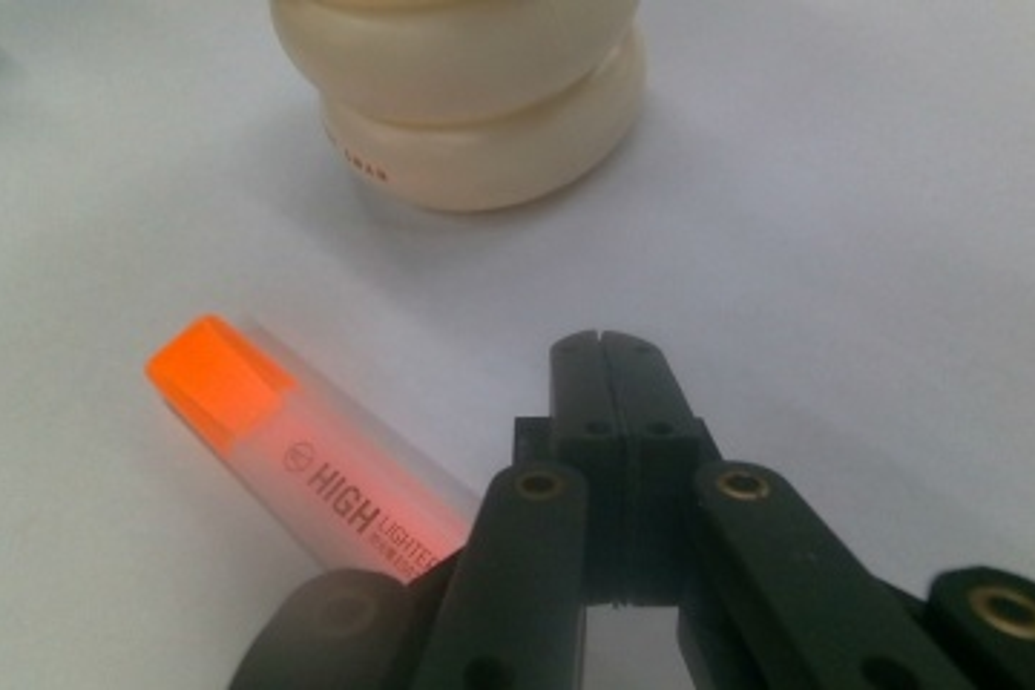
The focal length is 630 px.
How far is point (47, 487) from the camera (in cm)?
15.9
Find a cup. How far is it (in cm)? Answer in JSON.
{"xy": [467, 99], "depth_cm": 15.1}
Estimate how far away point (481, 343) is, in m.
0.17
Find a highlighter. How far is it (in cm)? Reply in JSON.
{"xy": [294, 444], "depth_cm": 14.1}
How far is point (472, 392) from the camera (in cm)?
15.9
